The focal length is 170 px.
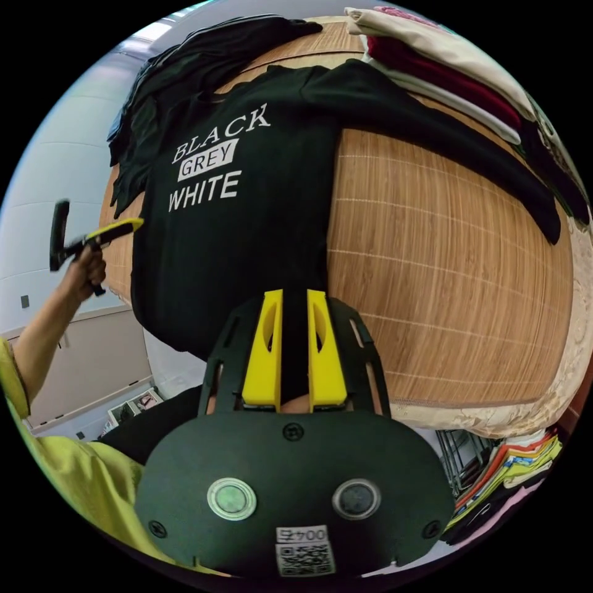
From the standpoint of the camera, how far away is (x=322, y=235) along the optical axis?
0.225 metres

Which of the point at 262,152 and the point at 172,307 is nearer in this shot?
the point at 262,152

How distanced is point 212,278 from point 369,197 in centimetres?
28.8

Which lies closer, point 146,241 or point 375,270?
point 375,270

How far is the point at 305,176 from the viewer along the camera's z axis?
0.216 m

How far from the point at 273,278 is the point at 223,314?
0.398ft

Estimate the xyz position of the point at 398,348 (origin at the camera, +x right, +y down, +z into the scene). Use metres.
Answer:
(0.146, 0.067, 0.212)

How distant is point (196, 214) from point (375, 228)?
32.4 cm

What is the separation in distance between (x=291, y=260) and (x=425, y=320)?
0.207 m

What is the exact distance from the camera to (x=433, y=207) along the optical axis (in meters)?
0.173

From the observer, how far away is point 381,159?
18.5 centimetres

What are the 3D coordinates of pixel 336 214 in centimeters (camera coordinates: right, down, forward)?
(5.9, -12.3, 22.1)

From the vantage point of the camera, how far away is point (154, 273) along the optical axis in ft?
1.150

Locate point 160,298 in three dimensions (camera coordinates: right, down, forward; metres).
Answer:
(-0.339, -0.007, 0.353)

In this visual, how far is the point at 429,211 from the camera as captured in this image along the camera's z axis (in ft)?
0.577

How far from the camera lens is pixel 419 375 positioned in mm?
203

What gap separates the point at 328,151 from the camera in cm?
19.6

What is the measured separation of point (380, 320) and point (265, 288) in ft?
0.560

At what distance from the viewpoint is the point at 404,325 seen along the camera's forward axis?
8.15 inches

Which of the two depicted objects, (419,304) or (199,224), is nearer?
(419,304)

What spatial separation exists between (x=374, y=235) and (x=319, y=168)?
126mm
